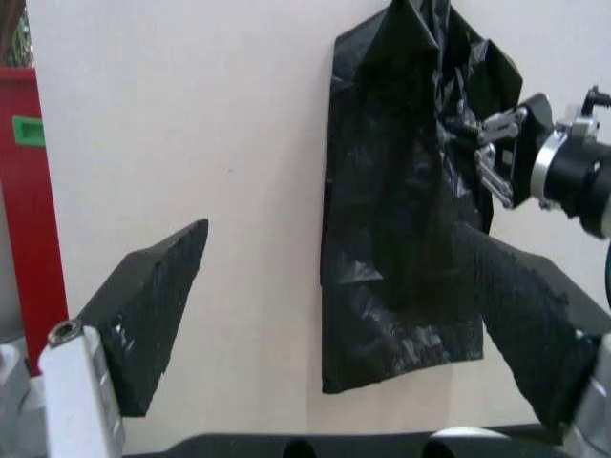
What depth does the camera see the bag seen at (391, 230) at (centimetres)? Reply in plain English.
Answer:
It's about 48.7 centimetres away.
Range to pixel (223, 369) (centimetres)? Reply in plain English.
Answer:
The depth is 59.6 centimetres.
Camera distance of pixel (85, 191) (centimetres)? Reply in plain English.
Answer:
That's 48.3 centimetres.
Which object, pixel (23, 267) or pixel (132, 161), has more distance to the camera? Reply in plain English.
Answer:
Pixel (23, 267) sits farther back.
